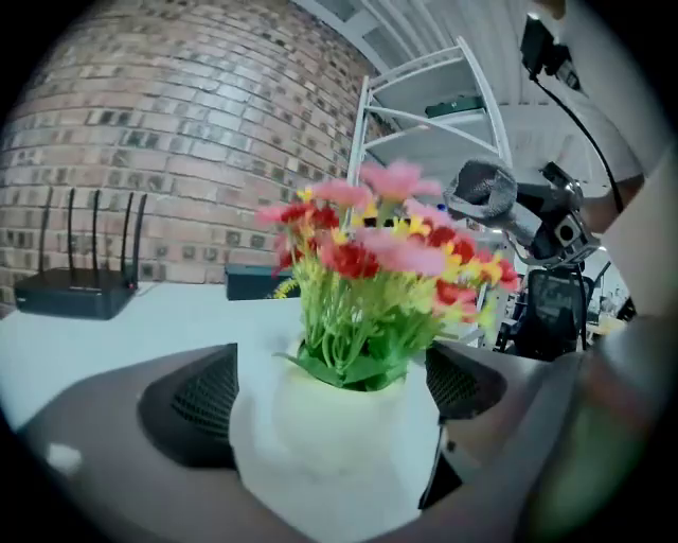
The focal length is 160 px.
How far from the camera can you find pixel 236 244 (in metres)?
0.45

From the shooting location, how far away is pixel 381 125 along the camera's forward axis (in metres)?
0.82

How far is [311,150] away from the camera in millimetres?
556

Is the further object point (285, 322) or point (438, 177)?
point (438, 177)

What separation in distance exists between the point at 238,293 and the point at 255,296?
1.72 inches

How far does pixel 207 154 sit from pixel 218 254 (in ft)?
1.00

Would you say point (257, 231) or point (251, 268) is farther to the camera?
point (257, 231)

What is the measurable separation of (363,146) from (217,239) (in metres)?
0.73

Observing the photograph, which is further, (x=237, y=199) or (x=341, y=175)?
(x=341, y=175)

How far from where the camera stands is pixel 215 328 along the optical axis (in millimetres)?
217

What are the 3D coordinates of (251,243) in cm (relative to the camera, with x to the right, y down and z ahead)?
(-28.2, -7.9, 48.2)

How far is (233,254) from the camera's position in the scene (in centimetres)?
44.9

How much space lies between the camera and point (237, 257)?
0.46 metres

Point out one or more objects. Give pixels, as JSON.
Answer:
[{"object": "flower pot", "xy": [334, 455]}]

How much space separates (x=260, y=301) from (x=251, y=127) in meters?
0.56

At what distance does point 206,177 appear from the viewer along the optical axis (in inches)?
13.66

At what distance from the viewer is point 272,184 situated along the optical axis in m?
0.49

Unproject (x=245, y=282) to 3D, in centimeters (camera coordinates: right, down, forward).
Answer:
(-22.4, 3.7, 35.3)
